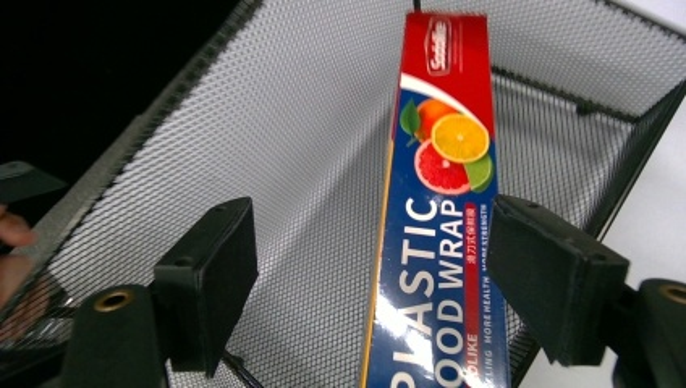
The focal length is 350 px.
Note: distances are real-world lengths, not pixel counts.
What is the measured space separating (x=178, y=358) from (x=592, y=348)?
3.23 inches

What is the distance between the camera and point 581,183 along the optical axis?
0.776 ft

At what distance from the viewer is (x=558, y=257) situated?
7.1 centimetres

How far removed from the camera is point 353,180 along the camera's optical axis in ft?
0.931

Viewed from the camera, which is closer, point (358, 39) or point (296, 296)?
point (296, 296)

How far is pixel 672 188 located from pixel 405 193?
7.38 inches

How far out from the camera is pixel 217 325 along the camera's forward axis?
72 millimetres

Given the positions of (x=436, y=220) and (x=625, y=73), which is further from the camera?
(x=625, y=73)

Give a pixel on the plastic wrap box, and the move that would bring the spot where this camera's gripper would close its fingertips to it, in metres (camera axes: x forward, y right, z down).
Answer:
[440,219], offset (0.047, 0.036, 0.005)

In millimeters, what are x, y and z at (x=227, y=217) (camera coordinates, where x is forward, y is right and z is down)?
(83, -27, 6)

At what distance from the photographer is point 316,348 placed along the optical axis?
248mm

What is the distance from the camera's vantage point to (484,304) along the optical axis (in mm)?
140

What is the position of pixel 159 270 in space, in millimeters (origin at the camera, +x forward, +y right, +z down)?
(65, -34, 14)

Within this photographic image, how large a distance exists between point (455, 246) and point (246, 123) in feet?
0.755

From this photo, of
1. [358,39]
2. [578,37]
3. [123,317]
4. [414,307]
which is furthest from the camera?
[358,39]

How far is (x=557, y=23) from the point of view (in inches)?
8.20

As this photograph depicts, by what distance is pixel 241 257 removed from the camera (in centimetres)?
8.3

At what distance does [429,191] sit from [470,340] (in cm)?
6.6
